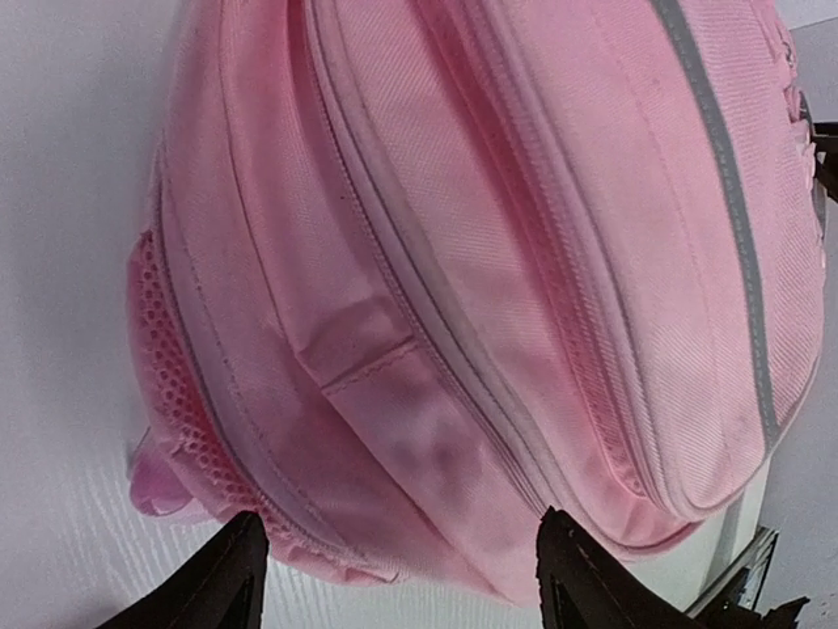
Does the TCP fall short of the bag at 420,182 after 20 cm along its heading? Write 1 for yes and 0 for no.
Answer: 0
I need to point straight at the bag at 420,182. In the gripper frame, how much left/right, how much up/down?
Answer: right 0.3 cm, then up 6.4 cm
